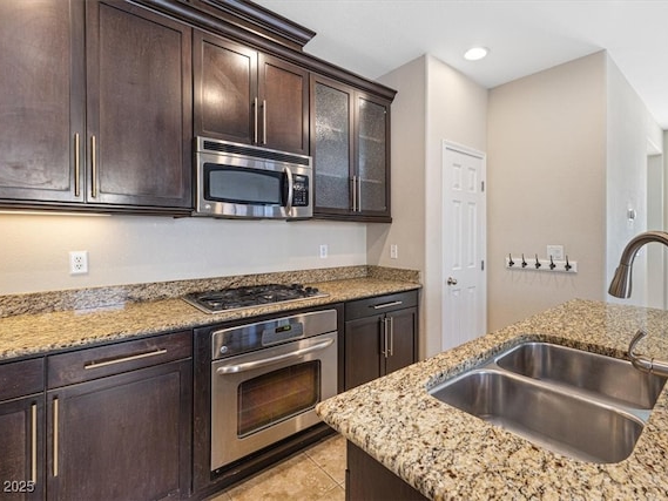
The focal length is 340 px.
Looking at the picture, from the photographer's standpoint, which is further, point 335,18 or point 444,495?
point 335,18

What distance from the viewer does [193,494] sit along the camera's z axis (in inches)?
63.6

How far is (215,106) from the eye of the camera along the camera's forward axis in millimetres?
1947

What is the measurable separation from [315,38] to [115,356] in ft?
7.44

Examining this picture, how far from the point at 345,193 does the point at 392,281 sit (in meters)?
0.84

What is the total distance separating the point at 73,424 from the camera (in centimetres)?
134

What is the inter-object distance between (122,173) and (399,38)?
78.1 inches

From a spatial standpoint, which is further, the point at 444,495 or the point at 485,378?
the point at 485,378

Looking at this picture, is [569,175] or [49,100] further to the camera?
[569,175]

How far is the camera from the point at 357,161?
2683 millimetres

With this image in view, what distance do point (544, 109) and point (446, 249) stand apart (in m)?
1.44

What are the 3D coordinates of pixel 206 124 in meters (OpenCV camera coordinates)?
(-0.70, -0.69, 1.92)

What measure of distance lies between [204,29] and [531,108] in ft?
8.56

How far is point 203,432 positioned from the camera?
1637 millimetres

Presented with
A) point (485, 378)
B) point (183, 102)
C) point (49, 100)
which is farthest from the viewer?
point (183, 102)

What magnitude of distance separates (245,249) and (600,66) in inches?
117

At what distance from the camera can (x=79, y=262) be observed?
72.6 inches

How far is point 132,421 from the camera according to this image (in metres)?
1.46

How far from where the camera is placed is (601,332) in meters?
1.30

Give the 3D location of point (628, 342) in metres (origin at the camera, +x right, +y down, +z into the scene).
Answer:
(1.04, 0.32, 1.18)

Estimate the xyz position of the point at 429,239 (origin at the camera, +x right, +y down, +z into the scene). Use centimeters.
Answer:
(74, -8, 265)

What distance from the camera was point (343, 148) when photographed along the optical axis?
2589 mm

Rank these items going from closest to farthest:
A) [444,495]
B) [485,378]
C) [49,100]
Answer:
[444,495], [485,378], [49,100]
